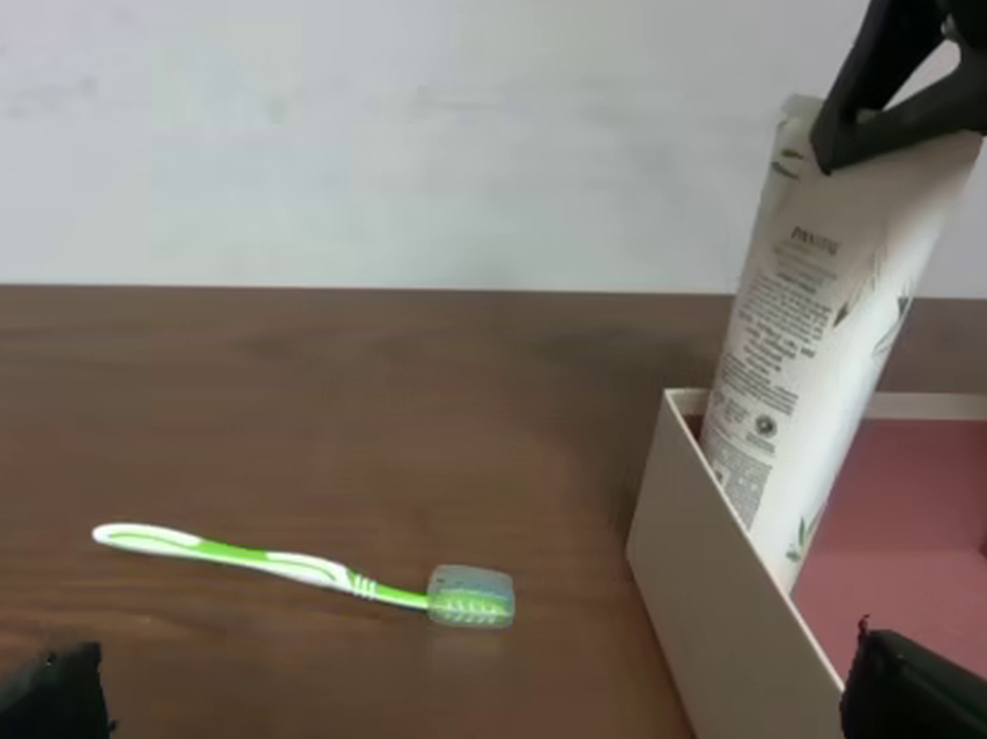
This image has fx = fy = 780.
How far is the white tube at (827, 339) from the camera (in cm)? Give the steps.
Physical span ≈ 5.2 cm
Opposite edges: (735, 300), (882, 363)
Apparent span = √((882 − 735)² + (363 − 300)²) = 160 px
Depth = focal length × physical span / apparent span = 780 × 5.2 / 160 = 25.4 cm
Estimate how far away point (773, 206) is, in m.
0.259
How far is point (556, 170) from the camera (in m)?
0.584
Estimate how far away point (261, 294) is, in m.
0.596
